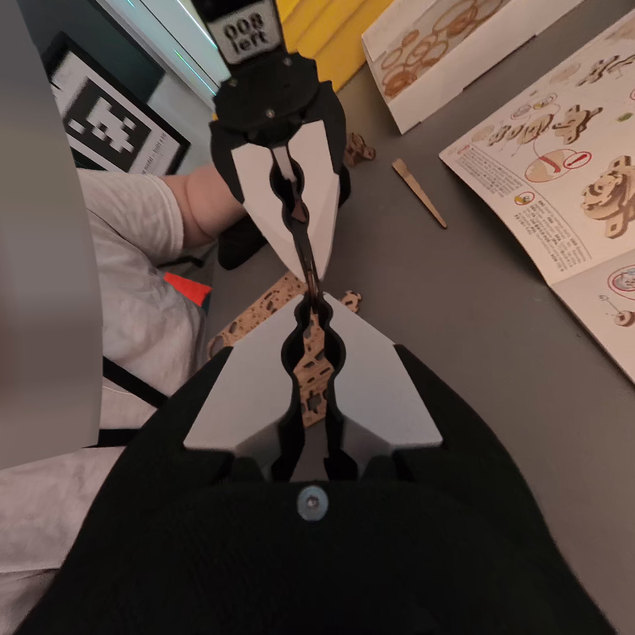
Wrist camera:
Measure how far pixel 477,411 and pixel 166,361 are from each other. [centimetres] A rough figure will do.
31

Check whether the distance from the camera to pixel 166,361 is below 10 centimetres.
No.

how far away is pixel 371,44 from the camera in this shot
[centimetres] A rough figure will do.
34

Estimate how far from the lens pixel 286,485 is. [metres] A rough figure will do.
0.05

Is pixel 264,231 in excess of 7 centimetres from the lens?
Yes.

